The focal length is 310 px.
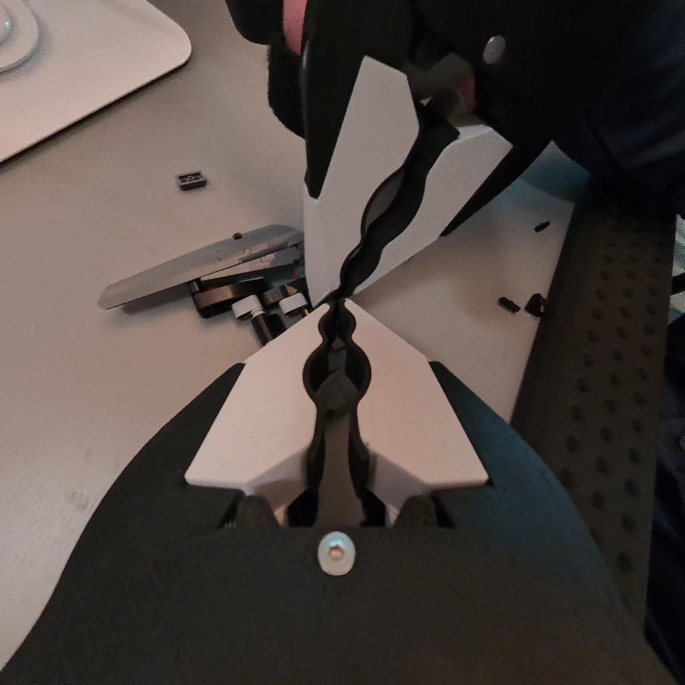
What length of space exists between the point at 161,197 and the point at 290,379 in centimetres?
16.5

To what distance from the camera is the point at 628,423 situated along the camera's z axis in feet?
0.696

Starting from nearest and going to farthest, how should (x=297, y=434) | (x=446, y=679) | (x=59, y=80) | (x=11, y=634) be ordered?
1. (x=446, y=679)
2. (x=297, y=434)
3. (x=11, y=634)
4. (x=59, y=80)

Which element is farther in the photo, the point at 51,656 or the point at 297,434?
the point at 297,434

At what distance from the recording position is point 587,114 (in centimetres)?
23.9

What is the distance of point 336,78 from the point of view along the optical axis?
3.23 inches

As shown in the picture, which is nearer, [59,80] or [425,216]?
[425,216]

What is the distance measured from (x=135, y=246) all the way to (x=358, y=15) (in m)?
0.155

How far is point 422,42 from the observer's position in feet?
0.267

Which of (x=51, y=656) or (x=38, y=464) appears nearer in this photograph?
(x=51, y=656)

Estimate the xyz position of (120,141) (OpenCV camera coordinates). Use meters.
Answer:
(-0.136, -0.122, 0.187)

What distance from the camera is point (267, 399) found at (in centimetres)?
8.2

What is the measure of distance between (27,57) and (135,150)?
7.7 cm

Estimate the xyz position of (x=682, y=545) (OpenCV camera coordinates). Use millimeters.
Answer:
(243, 146, 232)

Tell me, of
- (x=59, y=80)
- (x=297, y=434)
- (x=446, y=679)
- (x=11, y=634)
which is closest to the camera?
(x=446, y=679)

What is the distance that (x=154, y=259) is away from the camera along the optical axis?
172mm

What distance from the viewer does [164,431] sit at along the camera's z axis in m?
0.074

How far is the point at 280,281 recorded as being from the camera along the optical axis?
0.189 meters

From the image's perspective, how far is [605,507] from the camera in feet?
0.610

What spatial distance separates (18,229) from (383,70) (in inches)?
7.49

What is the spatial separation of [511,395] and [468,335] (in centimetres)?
4.9

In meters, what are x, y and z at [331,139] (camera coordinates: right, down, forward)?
(-0.003, -0.061, 0.093)

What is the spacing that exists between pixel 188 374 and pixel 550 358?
0.758 feet
